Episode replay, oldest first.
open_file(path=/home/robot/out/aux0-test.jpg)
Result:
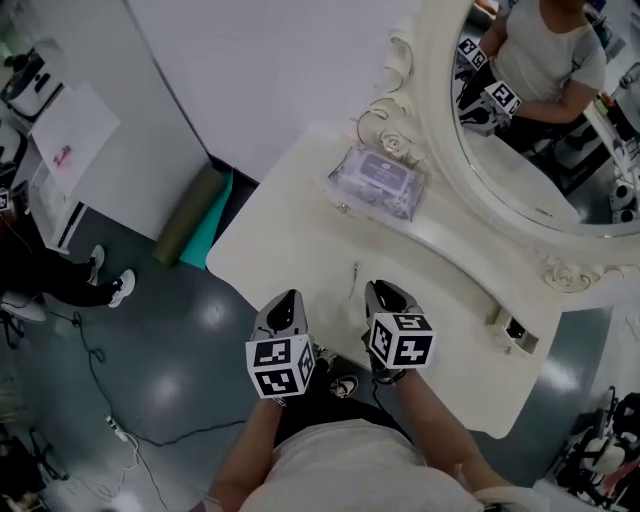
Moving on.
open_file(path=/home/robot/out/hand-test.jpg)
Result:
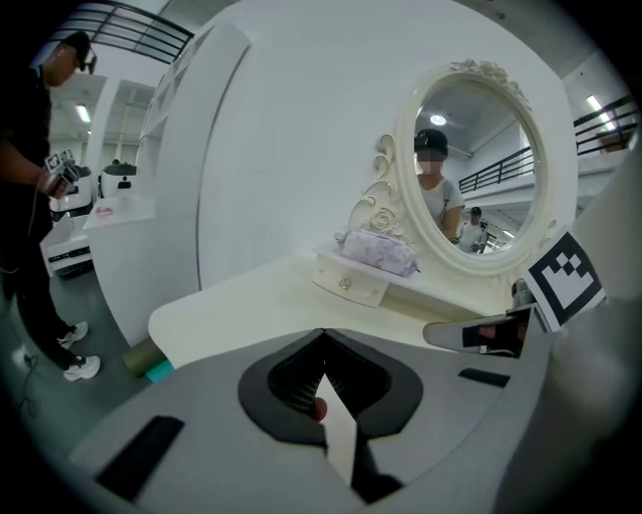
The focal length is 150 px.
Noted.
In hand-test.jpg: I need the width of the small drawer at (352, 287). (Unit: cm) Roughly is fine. 6cm
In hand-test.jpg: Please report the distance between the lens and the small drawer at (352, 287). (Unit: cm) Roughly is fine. 32cm
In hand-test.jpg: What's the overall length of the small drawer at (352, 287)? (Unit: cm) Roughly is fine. 16cm
